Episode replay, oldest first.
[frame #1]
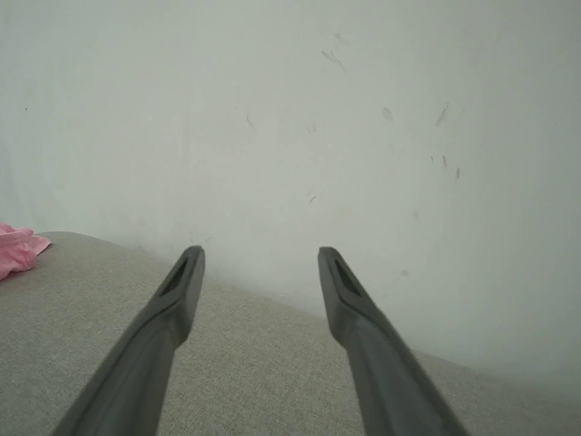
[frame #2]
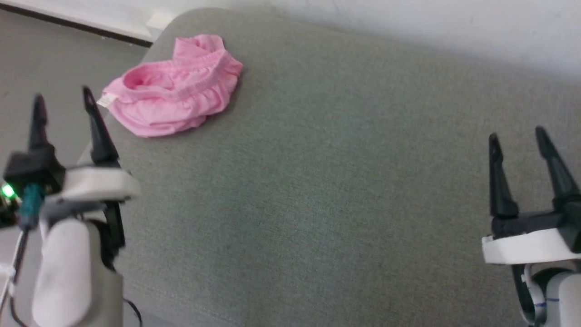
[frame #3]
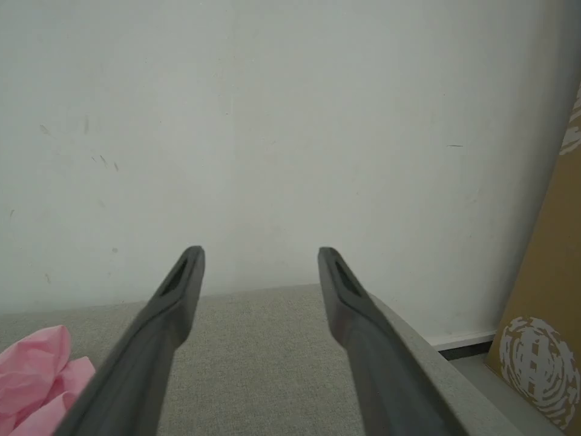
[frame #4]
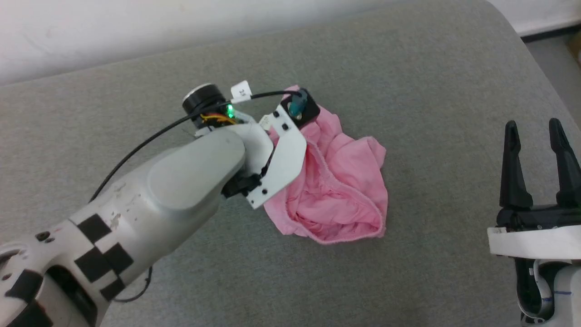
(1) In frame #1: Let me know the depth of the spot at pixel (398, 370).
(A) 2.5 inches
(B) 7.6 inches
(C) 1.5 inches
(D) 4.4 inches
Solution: (A) 2.5 inches
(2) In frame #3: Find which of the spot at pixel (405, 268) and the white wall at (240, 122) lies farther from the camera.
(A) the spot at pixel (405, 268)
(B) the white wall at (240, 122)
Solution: (A) the spot at pixel (405, 268)
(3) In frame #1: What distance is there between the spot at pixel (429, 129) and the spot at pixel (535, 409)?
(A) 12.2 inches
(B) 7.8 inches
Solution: (A) 12.2 inches
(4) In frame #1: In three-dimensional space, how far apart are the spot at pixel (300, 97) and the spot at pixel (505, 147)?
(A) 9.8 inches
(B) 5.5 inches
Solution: (A) 9.8 inches
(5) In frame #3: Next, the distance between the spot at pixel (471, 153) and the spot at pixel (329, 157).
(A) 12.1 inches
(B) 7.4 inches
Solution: (A) 12.1 inches
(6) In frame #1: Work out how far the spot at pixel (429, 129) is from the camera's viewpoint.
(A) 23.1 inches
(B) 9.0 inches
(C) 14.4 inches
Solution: (C) 14.4 inches
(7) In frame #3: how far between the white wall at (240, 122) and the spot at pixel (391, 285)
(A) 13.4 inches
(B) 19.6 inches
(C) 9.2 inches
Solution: (B) 19.6 inches
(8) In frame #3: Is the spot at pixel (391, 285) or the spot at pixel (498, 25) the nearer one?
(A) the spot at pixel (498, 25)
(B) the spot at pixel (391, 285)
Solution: (A) the spot at pixel (498, 25)
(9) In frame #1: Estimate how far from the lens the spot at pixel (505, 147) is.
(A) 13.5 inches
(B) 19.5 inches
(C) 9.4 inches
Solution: (A) 13.5 inches
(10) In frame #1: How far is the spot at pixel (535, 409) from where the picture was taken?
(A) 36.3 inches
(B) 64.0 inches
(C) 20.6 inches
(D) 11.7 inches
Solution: (D) 11.7 inches
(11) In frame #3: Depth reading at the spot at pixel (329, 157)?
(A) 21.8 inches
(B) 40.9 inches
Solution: (A) 21.8 inches
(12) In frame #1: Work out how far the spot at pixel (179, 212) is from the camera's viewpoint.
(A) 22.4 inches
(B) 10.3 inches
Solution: (A) 22.4 inches
